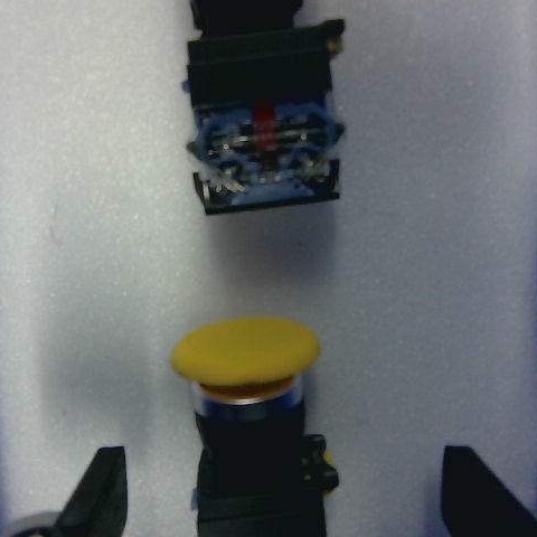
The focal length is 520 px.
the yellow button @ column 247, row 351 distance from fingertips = 0.05 meters
